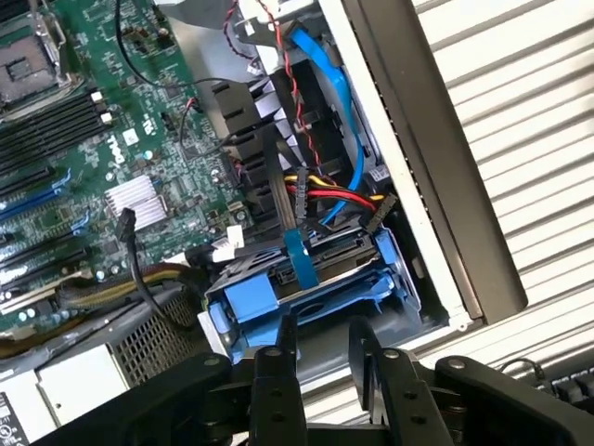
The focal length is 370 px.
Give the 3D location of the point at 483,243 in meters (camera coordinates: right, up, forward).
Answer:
(0.101, -0.009, 0.197)

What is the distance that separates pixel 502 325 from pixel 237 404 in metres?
0.370

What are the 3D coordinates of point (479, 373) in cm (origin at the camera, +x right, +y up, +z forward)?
(4.9, -4.0, 9.7)

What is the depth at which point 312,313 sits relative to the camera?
24.5cm

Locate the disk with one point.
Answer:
[306, 291]

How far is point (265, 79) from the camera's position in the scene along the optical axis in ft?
0.860

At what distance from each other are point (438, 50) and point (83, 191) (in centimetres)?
37.7

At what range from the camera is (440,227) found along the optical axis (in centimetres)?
19.7

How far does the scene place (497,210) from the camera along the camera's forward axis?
0.373 m

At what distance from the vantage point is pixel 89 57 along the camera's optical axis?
341mm

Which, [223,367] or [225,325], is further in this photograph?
[225,325]

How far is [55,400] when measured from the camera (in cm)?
20.9

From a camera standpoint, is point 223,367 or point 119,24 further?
point 119,24

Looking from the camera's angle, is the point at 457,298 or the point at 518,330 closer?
the point at 457,298

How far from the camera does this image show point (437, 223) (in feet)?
0.647

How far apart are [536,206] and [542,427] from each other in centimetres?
35.8

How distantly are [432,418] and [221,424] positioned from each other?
2.17 inches

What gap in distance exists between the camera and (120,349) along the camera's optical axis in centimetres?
21.7
